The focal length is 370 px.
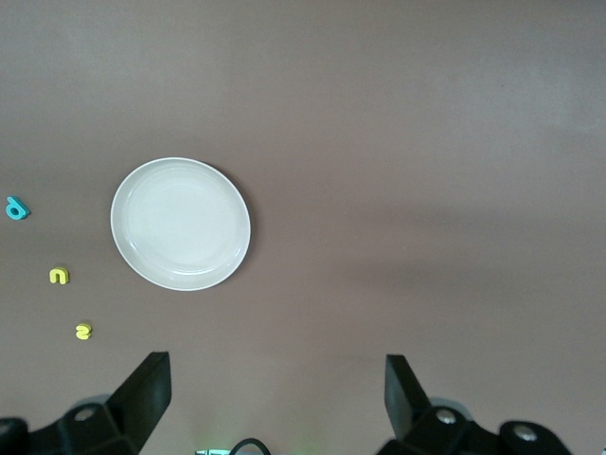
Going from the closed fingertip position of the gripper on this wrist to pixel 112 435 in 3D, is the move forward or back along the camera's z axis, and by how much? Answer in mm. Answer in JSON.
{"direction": "back", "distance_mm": 64}

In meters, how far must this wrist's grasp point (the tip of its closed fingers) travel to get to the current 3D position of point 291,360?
0.482

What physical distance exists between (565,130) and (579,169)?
64mm

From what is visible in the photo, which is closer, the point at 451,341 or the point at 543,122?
the point at 543,122

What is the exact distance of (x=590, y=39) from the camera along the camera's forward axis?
48.6cm

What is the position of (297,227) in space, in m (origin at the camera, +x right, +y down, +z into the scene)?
(-0.011, -0.003, 0.552)

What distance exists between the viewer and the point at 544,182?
53.8 cm

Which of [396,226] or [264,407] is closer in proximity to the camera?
[396,226]

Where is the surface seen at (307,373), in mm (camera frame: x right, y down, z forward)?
(3, 246, 625)

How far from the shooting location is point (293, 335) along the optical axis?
23.76 inches

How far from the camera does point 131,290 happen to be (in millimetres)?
577

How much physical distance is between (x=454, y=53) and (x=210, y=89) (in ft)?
1.090

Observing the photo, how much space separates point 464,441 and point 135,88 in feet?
1.770

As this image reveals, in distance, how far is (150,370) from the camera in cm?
13.1

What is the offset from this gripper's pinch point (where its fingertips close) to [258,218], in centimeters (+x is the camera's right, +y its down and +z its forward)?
(-5.8, -7.5, 38.3)

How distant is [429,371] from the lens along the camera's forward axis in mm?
625

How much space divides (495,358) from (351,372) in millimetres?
246

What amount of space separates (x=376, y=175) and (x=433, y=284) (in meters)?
0.199

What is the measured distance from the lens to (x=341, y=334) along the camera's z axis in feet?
1.981

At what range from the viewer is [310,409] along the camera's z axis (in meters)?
0.647

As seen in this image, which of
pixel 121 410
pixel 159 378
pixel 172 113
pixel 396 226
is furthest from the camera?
pixel 396 226

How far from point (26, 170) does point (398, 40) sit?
55.0 cm

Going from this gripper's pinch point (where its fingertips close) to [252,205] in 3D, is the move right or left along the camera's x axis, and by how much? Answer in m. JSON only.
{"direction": "left", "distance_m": 0.067}

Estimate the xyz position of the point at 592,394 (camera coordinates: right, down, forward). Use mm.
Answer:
(508, 293, 644)

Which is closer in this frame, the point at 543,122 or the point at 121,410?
the point at 121,410

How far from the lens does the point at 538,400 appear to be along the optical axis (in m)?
0.645

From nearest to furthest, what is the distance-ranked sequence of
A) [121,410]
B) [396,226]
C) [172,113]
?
[121,410] < [172,113] < [396,226]
